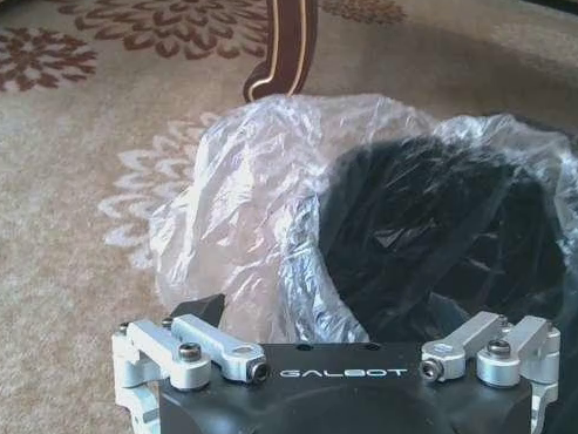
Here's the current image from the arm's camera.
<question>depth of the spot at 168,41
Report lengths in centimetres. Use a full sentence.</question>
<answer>The range from the camera to the spot at 168,41 is 85.7 cm.</answer>
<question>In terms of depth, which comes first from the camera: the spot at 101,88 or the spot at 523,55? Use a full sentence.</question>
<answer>Of the spot at 101,88 and the spot at 523,55, nearest the camera position is the spot at 101,88.</answer>
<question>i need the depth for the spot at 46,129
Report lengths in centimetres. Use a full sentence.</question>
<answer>The z-distance from the camera to the spot at 46,129 is 62.2 cm.</answer>
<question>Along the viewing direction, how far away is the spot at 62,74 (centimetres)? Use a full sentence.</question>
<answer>The depth at the spot at 62,74 is 72.0 cm.</answer>
